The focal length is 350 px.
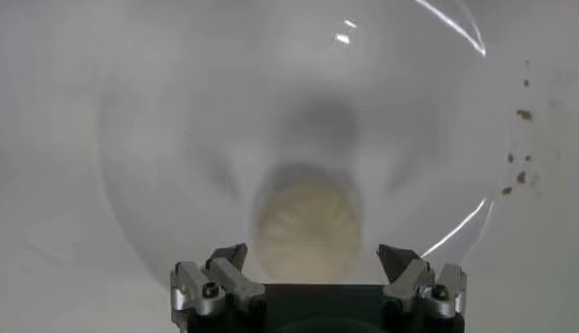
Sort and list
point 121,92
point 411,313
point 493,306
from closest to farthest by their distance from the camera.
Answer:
point 411,313 → point 121,92 → point 493,306

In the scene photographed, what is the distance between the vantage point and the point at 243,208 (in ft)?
0.918

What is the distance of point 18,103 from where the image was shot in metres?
0.272

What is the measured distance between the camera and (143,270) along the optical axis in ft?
0.894

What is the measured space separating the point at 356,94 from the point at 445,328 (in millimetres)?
197

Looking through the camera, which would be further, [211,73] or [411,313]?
[211,73]

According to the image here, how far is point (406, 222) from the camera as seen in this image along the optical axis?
11.42 inches

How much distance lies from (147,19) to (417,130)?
0.229 metres

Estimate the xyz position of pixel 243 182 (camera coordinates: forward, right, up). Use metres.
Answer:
(0.281, -0.036, -0.013)

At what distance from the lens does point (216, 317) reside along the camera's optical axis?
141 mm

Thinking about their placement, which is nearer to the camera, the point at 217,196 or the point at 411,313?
the point at 411,313

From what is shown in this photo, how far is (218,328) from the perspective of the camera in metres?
0.135

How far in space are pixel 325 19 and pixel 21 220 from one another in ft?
0.931

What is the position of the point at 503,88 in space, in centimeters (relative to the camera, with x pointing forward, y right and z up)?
(30.8, 19.1, 7.0)

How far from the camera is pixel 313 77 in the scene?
0.948 ft

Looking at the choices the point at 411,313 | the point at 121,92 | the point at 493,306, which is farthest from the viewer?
the point at 493,306

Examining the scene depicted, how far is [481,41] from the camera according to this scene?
30.5 centimetres

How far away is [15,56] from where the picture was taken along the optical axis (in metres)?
0.274

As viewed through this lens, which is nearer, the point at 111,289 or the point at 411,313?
the point at 411,313

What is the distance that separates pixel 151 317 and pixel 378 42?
286 millimetres

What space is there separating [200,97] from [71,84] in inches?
3.96

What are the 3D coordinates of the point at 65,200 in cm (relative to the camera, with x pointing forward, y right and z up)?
(27.1, -17.2, -2.6)

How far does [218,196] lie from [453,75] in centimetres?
22.0
